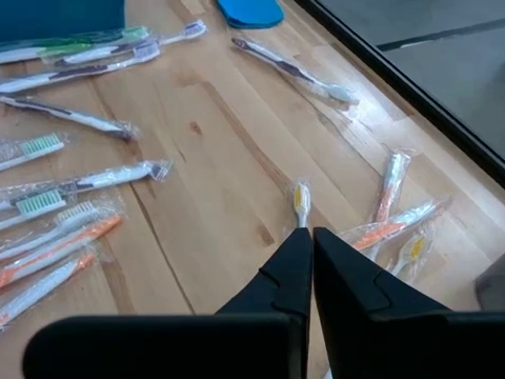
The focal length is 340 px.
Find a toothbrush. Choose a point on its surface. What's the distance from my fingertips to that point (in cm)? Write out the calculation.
Where the fingertips would meet: pixel (319, 245), depth ≈ 10.9 cm
Toothbrush: pixel (337, 93), depth ≈ 43.5 cm
Forward = object depth − fingertip depth = 43.5 − 10.9 = 32.6 cm
Right of the fingertips ≈ 5.5 cm
Down from the fingertips ≈ -13.7 cm
Total distance = √(forward² + right² + down²) = √(32.6² + 5.5² + (-13.7)²) = 35.8 cm
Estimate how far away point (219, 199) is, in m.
0.32
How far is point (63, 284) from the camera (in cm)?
24.8
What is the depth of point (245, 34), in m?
0.49
